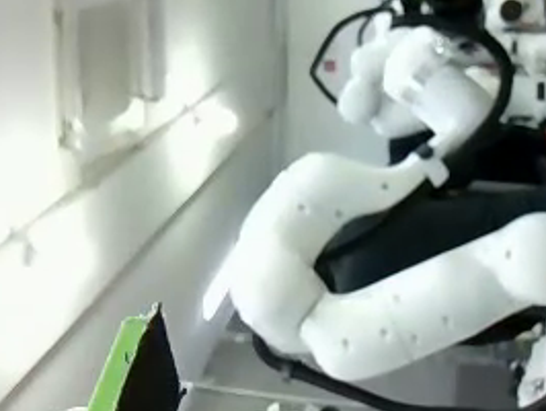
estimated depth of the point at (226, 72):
14.1 feet
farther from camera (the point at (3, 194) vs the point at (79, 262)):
the point at (79, 262)
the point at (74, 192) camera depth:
9.6 feet
